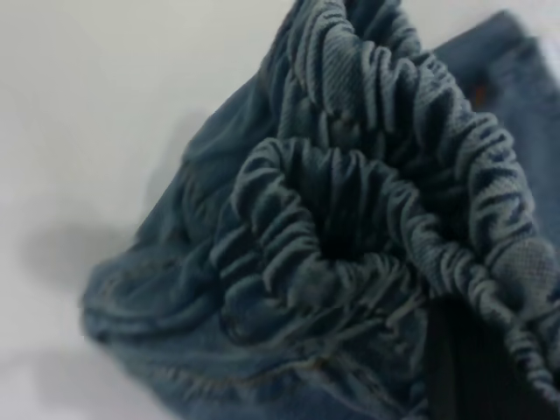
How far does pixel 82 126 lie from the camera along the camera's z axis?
264 millimetres

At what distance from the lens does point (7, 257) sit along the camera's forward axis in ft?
0.790

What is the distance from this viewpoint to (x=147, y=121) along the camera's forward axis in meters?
0.273

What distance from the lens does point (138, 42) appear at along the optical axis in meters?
0.282

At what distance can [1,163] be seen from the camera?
9.86 inches

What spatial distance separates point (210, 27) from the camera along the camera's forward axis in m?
0.296

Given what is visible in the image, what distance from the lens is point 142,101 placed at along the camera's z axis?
275 millimetres

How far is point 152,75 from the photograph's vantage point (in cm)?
28.0

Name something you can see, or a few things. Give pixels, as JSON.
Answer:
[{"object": "gathered waistband", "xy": [367, 201]}]
